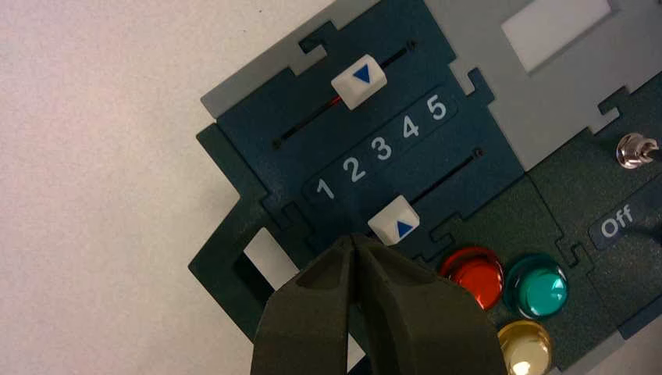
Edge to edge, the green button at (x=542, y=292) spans 2.2 centimeters.
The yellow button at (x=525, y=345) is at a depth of 15.8 centimeters.
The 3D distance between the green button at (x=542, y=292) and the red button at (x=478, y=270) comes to 3.5 centimeters.
